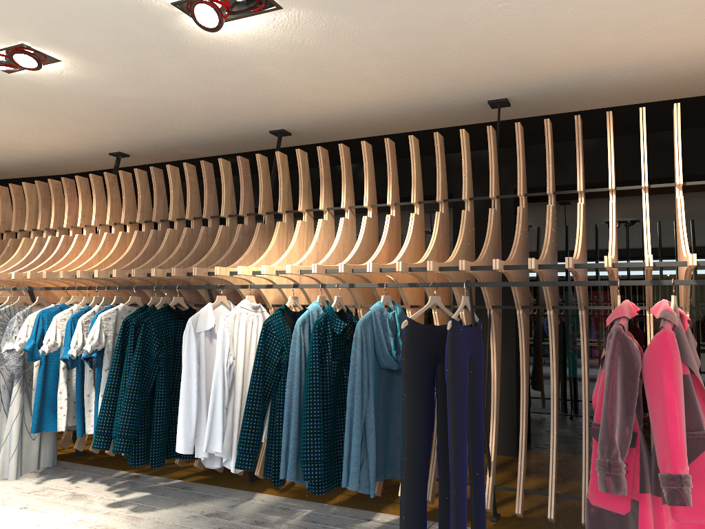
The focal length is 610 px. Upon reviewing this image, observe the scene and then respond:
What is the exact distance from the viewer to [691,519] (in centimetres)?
272

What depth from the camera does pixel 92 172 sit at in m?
7.25

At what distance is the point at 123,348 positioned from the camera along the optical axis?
4.11 metres

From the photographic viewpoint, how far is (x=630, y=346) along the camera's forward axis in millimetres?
2775

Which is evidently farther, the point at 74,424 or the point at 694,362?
the point at 74,424

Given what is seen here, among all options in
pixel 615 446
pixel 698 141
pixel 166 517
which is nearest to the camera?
pixel 615 446

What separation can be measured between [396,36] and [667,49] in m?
1.55

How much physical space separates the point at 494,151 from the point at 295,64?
4.69 feet

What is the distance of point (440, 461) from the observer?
343cm

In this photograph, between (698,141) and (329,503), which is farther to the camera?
(698,141)

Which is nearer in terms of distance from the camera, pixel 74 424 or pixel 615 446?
pixel 615 446

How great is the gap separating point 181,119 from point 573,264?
3.23 m

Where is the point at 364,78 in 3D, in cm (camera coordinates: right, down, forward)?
(8, -114, 397)

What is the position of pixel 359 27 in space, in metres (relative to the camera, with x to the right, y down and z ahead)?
(0.03, -1.21, 3.27)

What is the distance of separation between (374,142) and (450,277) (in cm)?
247

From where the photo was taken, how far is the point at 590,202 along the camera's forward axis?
233 inches

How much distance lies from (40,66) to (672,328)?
380cm

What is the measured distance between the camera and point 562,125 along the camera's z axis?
17.1 feet

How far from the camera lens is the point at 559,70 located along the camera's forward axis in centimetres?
379

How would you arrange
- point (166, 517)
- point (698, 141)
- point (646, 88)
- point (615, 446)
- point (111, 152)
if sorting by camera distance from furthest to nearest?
point (111, 152) > point (698, 141) > point (646, 88) > point (166, 517) > point (615, 446)

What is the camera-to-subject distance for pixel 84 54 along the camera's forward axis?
366cm

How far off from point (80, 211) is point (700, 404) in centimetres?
517

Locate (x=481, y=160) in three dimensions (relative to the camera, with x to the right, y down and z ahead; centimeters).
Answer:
(128, -93, 603)
